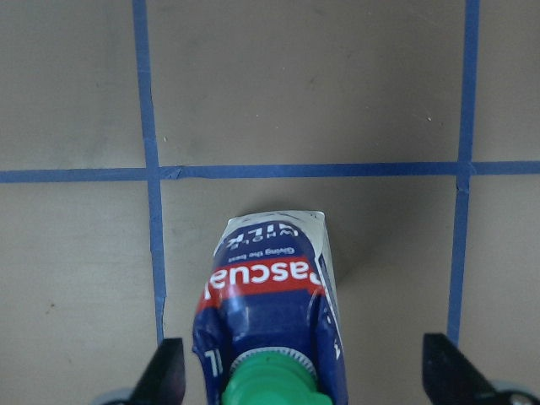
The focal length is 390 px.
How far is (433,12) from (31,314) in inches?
15.62

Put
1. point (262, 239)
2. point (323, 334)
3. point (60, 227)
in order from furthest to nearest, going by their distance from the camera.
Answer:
point (60, 227) → point (262, 239) → point (323, 334)

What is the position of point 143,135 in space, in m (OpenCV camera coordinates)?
(-0.101, -0.049, 0.299)

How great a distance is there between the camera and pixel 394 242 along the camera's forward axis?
306mm

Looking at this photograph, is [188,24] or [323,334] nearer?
[323,334]

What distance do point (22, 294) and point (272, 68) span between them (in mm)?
277

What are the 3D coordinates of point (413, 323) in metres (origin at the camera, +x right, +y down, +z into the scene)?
(0.113, 0.101, 0.317)

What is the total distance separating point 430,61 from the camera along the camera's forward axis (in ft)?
0.92

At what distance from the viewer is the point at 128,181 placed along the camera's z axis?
0.31 m

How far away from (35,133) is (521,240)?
386 mm

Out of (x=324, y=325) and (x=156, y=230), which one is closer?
(x=324, y=325)

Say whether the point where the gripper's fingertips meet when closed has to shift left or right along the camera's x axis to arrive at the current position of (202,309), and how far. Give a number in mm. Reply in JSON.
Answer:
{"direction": "left", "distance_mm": 37}

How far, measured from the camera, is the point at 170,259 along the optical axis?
1.036 feet

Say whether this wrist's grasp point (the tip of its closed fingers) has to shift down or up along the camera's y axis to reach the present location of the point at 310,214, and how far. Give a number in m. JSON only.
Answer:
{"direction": "up", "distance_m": 0.049}

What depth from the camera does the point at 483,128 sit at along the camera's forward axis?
0.944 ft

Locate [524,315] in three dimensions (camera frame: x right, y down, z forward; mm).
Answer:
(200, 93, 312)

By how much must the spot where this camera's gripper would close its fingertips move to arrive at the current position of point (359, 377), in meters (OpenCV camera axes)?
(0.060, 0.089, 0.167)

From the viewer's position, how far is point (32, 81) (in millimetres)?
295

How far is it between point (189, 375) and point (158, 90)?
23.7 centimetres

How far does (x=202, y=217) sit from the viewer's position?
0.31 meters

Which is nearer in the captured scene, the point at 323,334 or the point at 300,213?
the point at 323,334

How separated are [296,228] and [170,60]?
0.580 feet

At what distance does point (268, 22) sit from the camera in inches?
11.06

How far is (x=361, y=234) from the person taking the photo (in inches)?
12.03

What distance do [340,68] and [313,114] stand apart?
0.124 feet

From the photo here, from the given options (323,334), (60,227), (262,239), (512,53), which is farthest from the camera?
(60,227)

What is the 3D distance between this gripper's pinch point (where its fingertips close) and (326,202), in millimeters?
157
